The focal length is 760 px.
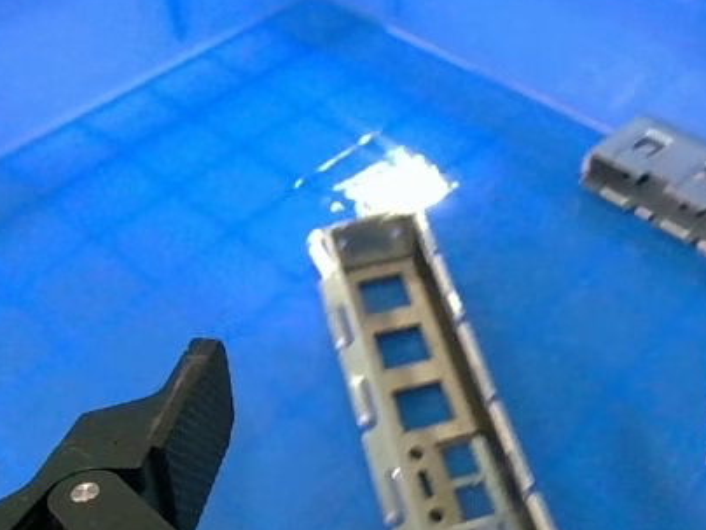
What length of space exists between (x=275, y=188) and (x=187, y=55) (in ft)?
0.310

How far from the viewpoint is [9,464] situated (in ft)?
0.690

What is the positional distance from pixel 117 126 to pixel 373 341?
0.150 metres

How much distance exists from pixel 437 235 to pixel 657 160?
79 millimetres

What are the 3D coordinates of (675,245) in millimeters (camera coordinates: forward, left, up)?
(246, -108, 7)

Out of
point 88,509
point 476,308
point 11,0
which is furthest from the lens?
point 11,0

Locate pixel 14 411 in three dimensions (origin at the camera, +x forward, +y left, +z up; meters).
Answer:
(0.222, 0.095, -0.042)

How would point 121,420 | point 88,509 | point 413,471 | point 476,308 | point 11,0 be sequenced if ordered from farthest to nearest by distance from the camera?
point 11,0 → point 476,308 → point 413,471 → point 121,420 → point 88,509

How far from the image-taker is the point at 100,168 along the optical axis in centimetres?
29.1

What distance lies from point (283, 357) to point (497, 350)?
0.064 m

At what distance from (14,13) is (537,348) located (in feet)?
0.702

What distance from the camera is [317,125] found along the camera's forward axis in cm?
30.2

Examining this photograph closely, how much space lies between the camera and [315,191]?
0.903 feet

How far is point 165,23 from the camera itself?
1.064 feet

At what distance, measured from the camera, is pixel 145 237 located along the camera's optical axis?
265 millimetres

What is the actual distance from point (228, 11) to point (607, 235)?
7.60 inches

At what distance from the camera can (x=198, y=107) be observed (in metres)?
0.314

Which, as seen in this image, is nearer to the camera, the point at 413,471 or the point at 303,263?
the point at 413,471

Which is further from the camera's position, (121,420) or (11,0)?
(11,0)

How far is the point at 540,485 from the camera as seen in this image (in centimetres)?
19.4

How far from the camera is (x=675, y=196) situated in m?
0.241

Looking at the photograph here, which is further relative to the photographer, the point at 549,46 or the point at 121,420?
the point at 549,46

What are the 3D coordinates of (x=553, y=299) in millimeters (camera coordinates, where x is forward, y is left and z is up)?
(236, -64, -11)
